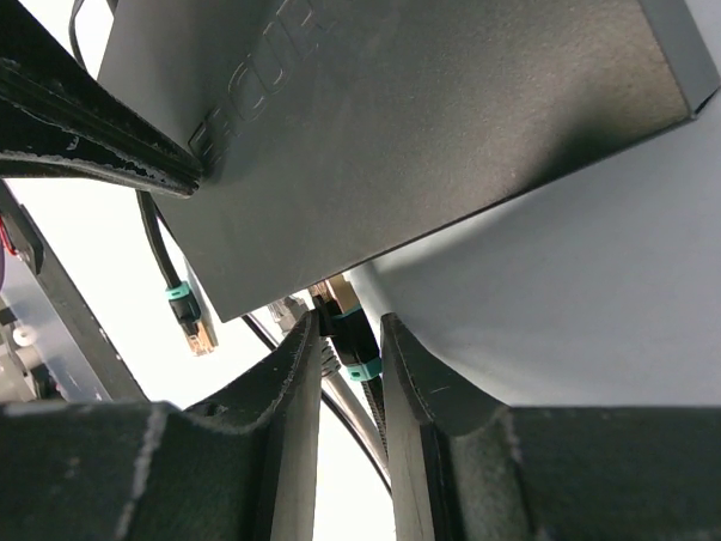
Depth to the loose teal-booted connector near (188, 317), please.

0.244 m

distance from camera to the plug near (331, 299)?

0.141 m

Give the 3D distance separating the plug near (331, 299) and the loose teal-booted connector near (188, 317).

0.133 m

